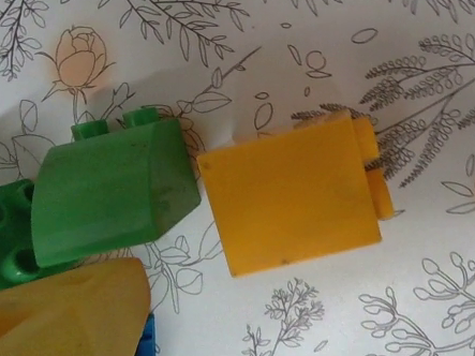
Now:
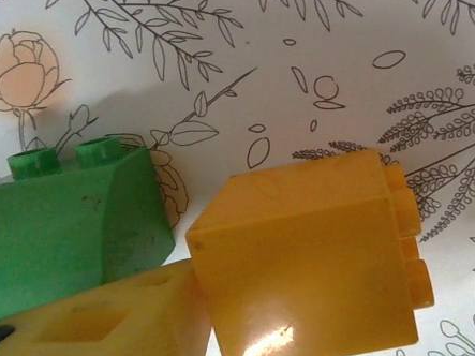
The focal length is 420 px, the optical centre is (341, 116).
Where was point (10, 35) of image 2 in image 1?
[70, 30]
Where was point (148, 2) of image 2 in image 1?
[176, 0]
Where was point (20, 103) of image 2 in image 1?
[75, 83]
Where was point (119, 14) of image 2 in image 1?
[154, 10]
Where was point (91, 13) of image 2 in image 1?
[133, 10]
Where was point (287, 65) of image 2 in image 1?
[285, 44]
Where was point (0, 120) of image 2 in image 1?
[59, 98]
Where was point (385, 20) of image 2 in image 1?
[359, 5]
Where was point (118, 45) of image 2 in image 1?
[152, 34]
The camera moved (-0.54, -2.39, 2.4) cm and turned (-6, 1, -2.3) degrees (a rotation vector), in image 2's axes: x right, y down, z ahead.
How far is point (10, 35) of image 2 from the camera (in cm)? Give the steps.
Match in image 1: (70, 30)
Lens distortion: too large to triangulate
Estimated depth: about 9.9 cm
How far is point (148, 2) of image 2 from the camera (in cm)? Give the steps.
Match in image 1: (176, 0)
Lens distortion: small
Without the rotation = (176, 0) rotated by (6, -1, 2.3) degrees = (167, -57)
Parallax in y = -57 - 2 = -59 px
Pixels from centre = -57 - 116 = -173 px
Depth = (focal length * move down - pixels from centre * move ahead) / parallax = (420 * (-2.39) - (-173) * 2.4) / (-59) = (-1003.8 - (-415.2)) / (-59) = -588.6 / (-59) = 10.0 cm
